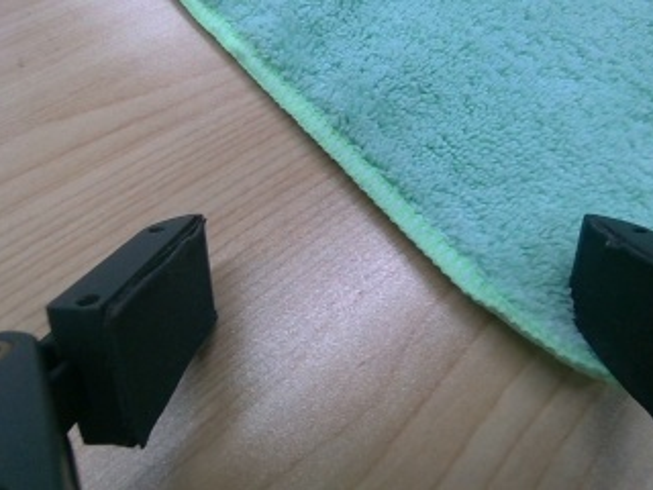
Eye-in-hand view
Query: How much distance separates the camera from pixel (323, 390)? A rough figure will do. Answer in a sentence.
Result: It's roughly 0.09 meters from the lens.
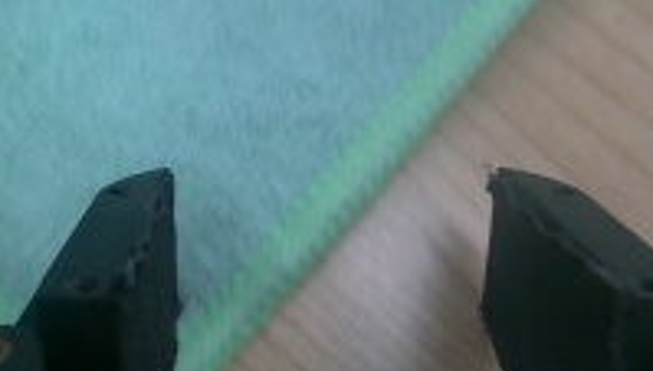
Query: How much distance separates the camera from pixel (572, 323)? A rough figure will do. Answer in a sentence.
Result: It's roughly 0.08 meters from the lens.
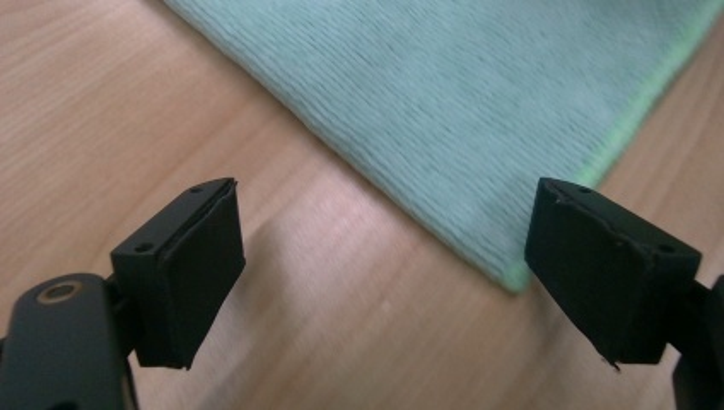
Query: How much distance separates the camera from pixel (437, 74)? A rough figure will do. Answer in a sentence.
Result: It's roughly 0.13 meters from the lens.
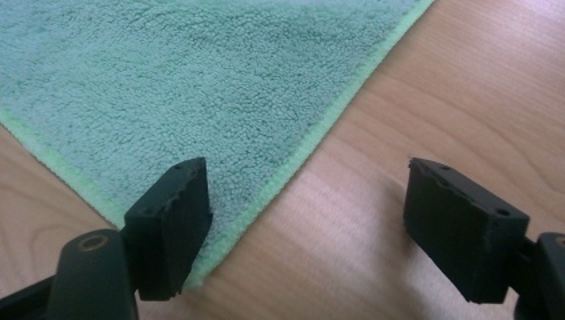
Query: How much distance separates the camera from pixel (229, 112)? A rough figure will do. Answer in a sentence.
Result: It's roughly 0.11 meters from the lens.
